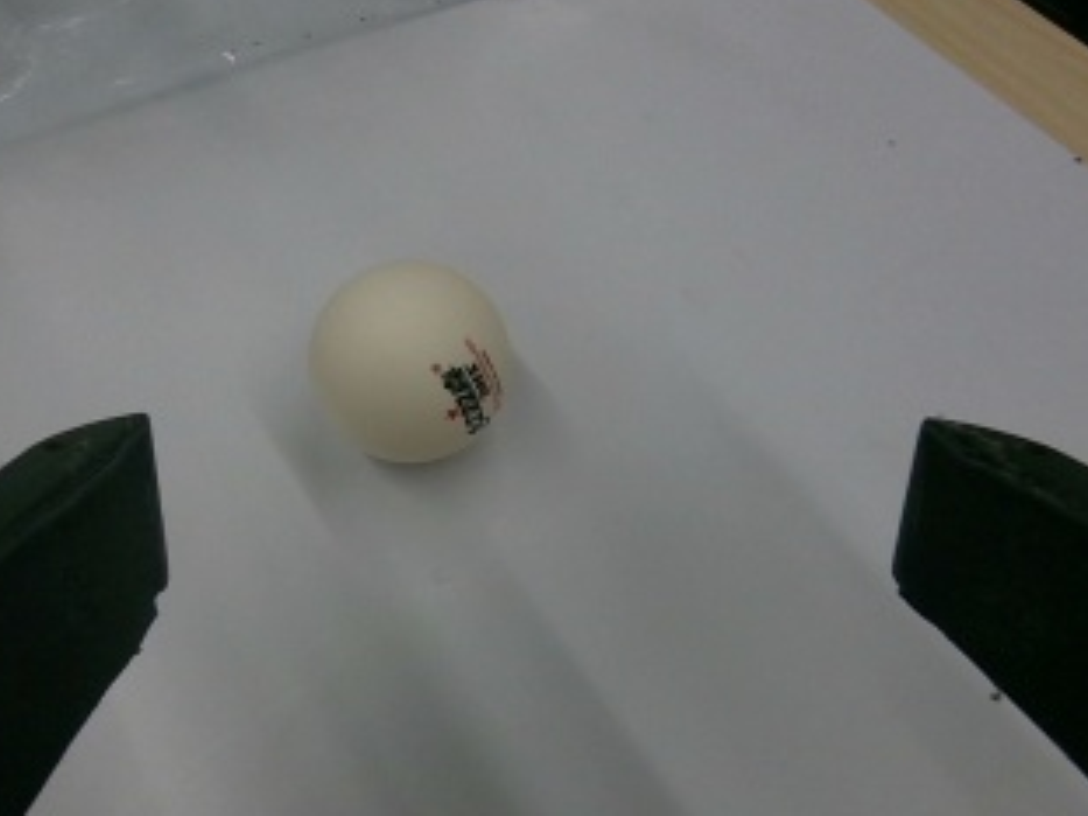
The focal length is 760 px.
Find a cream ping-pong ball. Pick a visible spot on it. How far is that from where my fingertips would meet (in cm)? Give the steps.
Where the fingertips would meet: at (523, 453), depth ≈ 11.2 cm
Cream ping-pong ball: at (411, 351), depth ≈ 13.4 cm
Ahead = object depth - fingertip depth = 13.4 - 11.2 = 2.2 cm
Right of the fingertips ≈ -1.8 cm
Down from the fingertips ≈ -1.6 cm
Straight-line distance = √(ahead² + right² + down²) = √(2.2² + (-1.8)² + (-1.6)²) = 3.3 cm
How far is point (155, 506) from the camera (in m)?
0.09
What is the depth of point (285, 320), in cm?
17.5
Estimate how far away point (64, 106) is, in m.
0.20
